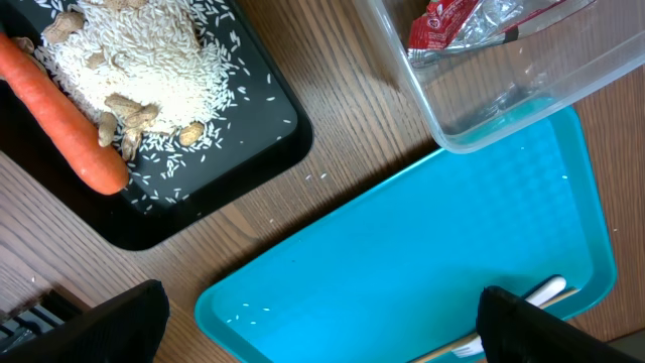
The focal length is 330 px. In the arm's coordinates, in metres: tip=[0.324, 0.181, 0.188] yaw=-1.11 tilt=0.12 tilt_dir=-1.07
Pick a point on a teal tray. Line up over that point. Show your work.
Teal tray: at (359, 292)
Going straight down, the gripper lands at: (293, 120)
Offset right in the picture ≈ 0.068 m
Offset up in the picture ≈ -0.197 m
Picture right, in the arm's axes = (cos(yaw), sin(yaw)) = (cos(-1.11), sin(-1.11)) = (0.445, -0.896)
Picture up, in the arm's axes = (-sin(yaw), cos(yaw)) = (0.896, 0.445)
Move = offset right × picture right + offset up × picture up = 0.068 × (0.445, -0.896) + (-0.197) × (0.896, 0.445) = (-0.146, -0.149) m
New position = tip + move = (0.324, 0.181) + (-0.146, -0.149) = (0.178, 0.032) m
Distance to move = √((-0.146)² + (-0.149)²) = 0.209 m
Already lined up (within 0.02 m)? 0.209 ≥ 0.02, so no
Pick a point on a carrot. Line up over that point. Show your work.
Carrot: at (97, 164)
Going straight down, the gripper lands at: (293, 120)
Offset right in the picture ≈ -0.147 m
Offset up in the picture ≈ -0.023 m
Picture right, in the arm's axes = (cos(yaw), sin(yaw)) = (cos(-1.11), sin(-1.11)) = (0.445, -0.896)
Picture up, in the arm's axes = (-sin(yaw), cos(yaw)) = (0.896, 0.445)
Move = offset right × picture right + offset up × picture up = -0.147 × (0.445, -0.896) + (-0.023) × (0.896, 0.445) = (-0.086, 0.121) m
New position = tip + move = (0.324, 0.181) + (-0.086, 0.121) = (0.238, 0.302) m
Distance to move = √((-0.086)² + 0.121²) = 0.148 m
Already lined up (within 0.02 m)? 0.148 ≥ 0.02, so no
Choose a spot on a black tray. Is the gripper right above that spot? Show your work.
Black tray: at (243, 164)
Going straight down, the gripper lands at: (293, 120)
Offset right in the picture ≈ -0.044 m
Offset up in the picture ≈ -0.039 m
Picture right, in the arm's axes = (cos(yaw), sin(yaw)) = (cos(-1.11), sin(-1.11)) = (0.445, -0.896)
Picture up, in the arm's axes = (-sin(yaw), cos(yaw)) = (0.896, 0.445)
Move = offset right × picture right + offset up × picture up = -0.044 × (0.445, -0.896) + (-0.039) × (0.896, 0.445) = (-0.055, 0.022) m
New position = tip + move = (0.324, 0.181) + (-0.055, 0.022) = (0.269, 0.203) m
Distance to move = √((-0.055)² + 0.022²) = 0.059 m
Lined up (within 0.02 m)? 0.059 ≥ 0.02, so no
